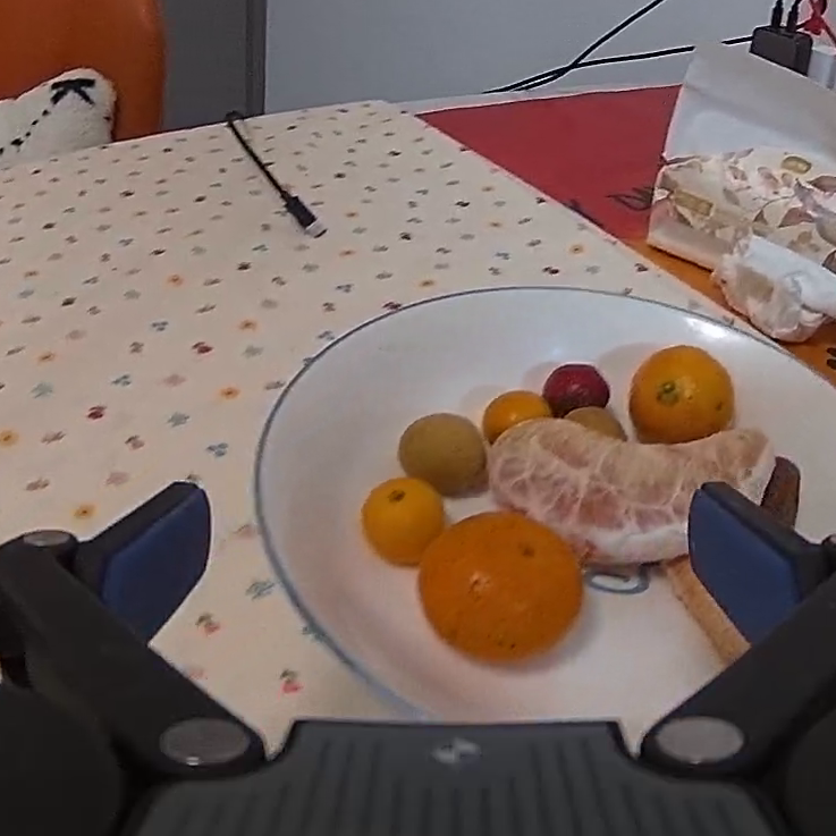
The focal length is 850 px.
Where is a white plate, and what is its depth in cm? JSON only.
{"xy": [349, 399], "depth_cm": 27.7}
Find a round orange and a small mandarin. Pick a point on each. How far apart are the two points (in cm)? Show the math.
Round orange: pixel (681, 394), depth ~ 28.2 cm
Small mandarin: pixel (403, 518), depth ~ 23.6 cm
Difference in the image plane ~ 9.7 cm
Depth difference = 28.2 - 23.6 = 4.6 cm
Distance = sqrt(difference in the image plane**2 + depth difference**2) = sqrt(9.7**2 + 4.6**2) = 10.7 cm
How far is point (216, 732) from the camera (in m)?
0.061
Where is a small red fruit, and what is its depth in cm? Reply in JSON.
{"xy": [576, 385], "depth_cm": 29.9}
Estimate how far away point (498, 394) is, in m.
0.311
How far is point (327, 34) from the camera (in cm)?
162.8
